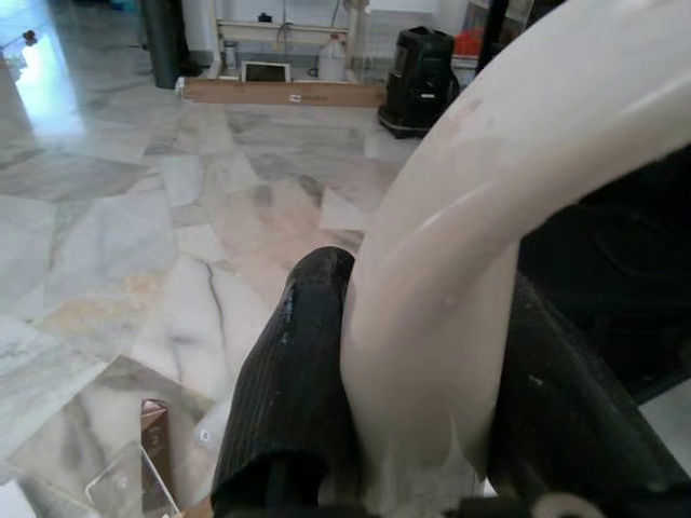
I'd like the distance from the camera to point (216, 399). (Unit: centimetres)
Answer:
82.1 centimetres
From the camera's viewpoint, is point (511, 152) closer in than point (82, 322)? True or false?
Answer:
true
Find the real distance, not the image one, between point (125, 476) and point (621, 80). (Unit: centimetres)
Answer:
84.9 centimetres
Quick one: depth of point (53, 280) in centimetres?
Answer:
102.4 centimetres
Looking at this photo, what's the depth of point (125, 476) in centimetres?
Answer:
70.4 centimetres
From this vantage point, how far off is point (621, 80) in centimetres?
Answer:
5.5 centimetres
What distance is point (218, 276) from the camera at in centimetres?
Answer:
107.7 centimetres
